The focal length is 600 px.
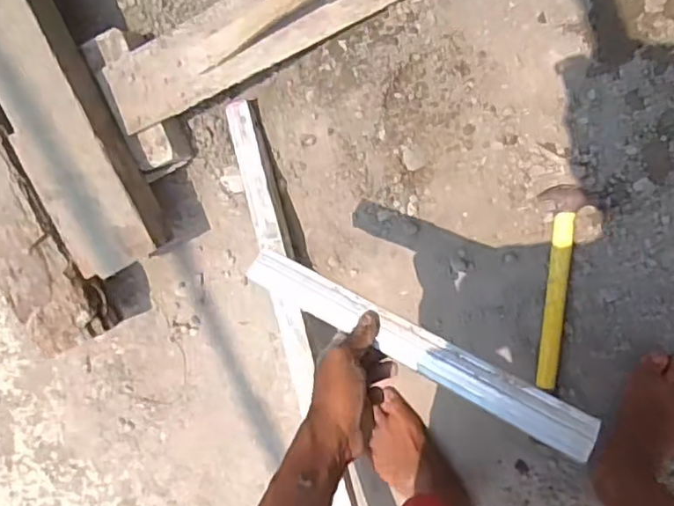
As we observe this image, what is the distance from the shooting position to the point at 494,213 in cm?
82.1

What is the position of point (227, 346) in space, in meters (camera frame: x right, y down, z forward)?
(-0.170, 0.145, 0.951)

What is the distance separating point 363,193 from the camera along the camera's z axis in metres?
0.854

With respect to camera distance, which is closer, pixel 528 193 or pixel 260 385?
pixel 528 193

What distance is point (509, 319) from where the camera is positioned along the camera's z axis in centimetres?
83.7

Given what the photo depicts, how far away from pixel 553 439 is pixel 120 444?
0.766m

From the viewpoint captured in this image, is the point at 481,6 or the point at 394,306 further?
the point at 394,306

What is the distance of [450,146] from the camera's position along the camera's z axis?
2.664 ft

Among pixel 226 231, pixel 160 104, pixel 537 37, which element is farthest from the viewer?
pixel 226 231

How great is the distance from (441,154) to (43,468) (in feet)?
2.796

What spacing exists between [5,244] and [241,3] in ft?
1.520

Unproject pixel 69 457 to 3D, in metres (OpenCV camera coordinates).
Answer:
(-0.451, 0.343, 1.046)

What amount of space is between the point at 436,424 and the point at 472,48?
53.1 centimetres

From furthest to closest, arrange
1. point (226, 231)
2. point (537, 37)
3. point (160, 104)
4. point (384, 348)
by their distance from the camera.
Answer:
1. point (226, 231)
2. point (160, 104)
3. point (537, 37)
4. point (384, 348)

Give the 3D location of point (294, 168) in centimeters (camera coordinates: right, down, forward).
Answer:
(-6.2, -12.6, 88.3)

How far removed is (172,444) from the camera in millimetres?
990

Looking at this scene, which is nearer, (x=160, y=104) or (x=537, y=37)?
(x=537, y=37)

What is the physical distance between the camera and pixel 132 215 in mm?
806

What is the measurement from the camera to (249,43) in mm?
803

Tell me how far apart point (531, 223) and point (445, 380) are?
361 millimetres

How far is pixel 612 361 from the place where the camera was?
0.786 meters

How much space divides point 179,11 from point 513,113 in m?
0.515

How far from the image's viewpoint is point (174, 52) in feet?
2.710
